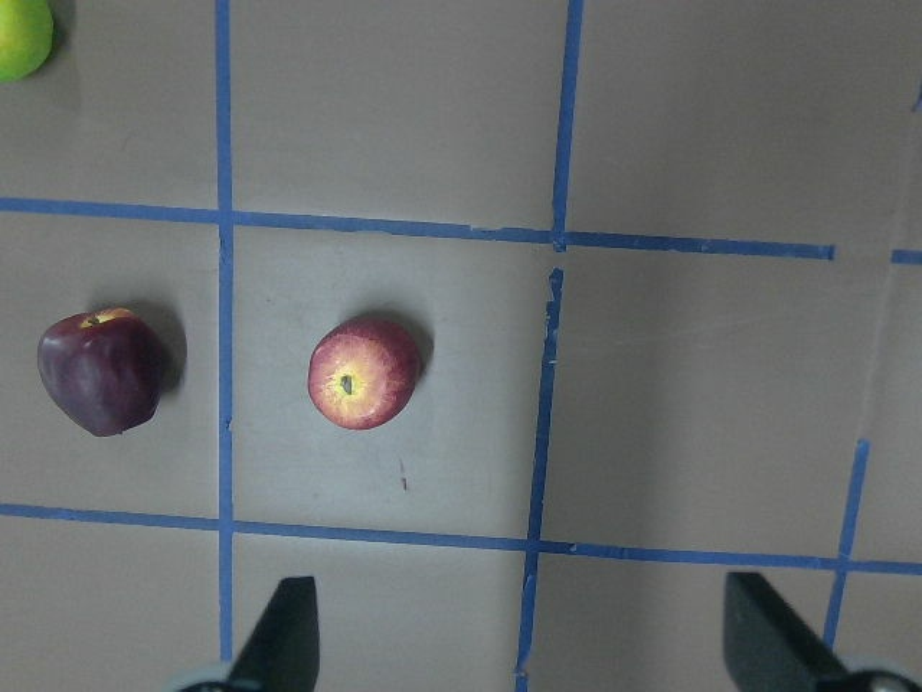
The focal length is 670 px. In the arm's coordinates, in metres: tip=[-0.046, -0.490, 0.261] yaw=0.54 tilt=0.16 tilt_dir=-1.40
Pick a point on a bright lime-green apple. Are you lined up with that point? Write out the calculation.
Bright lime-green apple: at (33, 32)
Where the gripper would land: (508, 330)
Offset right in the picture ≈ -0.261 m
Offset up in the picture ≈ 0.175 m
Picture right, in the arm's axes = (cos(yaw), sin(yaw)) = (cos(0.54), sin(0.54)) = (0.858, 0.514)
Picture up, in the arm's axes = (-sin(yaw), cos(yaw)) = (-0.514, 0.858)
Move = offset right × picture right + offset up × picture up = -0.261 × (0.858, 0.514) + 0.175 × (-0.514, 0.858) = (-0.314, 0.016) m
New position = tip + move = (-0.046, -0.490) + (-0.314, 0.016) = (-0.360, -0.474) m
Distance to move = √((-0.314)² + 0.016²) = 0.314 m
Lined up (within 0.02 m)? 0.314 ≥ 0.02, so no
